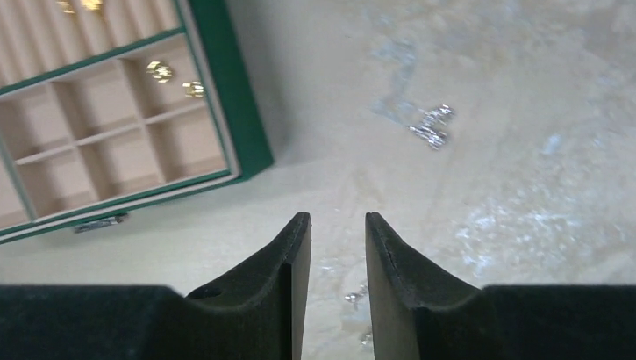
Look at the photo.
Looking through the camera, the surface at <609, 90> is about 10 in away.
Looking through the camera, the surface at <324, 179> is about 11 in away.
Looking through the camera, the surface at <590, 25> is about 9 in away.
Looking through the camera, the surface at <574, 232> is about 10 in away.
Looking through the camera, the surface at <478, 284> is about 11 in away.
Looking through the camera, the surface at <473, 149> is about 10 in away.
